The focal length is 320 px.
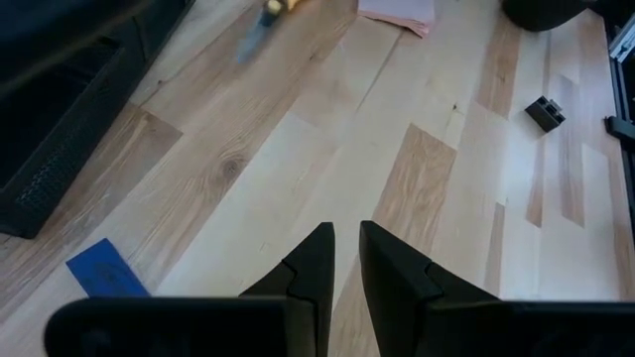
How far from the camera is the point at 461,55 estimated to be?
1.113 ft

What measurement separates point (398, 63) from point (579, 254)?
0.22 meters

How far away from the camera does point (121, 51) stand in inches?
7.13

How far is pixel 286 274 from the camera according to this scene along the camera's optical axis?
68mm

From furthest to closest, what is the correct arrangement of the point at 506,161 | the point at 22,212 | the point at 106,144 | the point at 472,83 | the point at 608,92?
the point at 608,92 → the point at 472,83 → the point at 506,161 → the point at 106,144 → the point at 22,212

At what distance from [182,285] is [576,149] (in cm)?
38.3

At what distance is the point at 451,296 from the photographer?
5.9 cm

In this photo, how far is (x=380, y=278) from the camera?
0.268 feet

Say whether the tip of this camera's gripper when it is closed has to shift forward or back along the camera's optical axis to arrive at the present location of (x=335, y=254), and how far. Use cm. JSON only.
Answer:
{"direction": "forward", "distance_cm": 8.7}

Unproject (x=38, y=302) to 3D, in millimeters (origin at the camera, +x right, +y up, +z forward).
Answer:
(-126, -54, 142)

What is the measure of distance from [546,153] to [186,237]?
32.7 cm

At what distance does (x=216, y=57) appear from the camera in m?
0.24

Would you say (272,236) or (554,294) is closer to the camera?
(272,236)

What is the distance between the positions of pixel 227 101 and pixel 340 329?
0.16 m

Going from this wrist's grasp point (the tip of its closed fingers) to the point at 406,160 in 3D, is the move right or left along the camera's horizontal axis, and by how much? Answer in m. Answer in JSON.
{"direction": "right", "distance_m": 0.057}

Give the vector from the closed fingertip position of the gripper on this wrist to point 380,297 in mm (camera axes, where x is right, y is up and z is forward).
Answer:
(6, -11, -27)

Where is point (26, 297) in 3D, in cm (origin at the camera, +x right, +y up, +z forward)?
(-13.1, -5.2, 14.2)

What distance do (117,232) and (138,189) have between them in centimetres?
2.5

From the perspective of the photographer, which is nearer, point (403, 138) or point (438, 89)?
point (403, 138)

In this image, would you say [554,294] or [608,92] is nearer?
[554,294]

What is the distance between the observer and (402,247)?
8.4cm

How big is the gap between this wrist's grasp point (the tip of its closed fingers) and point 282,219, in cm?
9.2

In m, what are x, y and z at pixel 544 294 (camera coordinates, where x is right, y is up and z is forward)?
(0.164, -0.082, 0.231)

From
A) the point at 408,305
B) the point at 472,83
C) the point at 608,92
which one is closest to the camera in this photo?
the point at 408,305

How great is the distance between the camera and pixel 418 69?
0.997 feet

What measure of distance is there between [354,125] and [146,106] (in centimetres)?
14.4

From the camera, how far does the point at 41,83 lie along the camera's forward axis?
0.18 metres
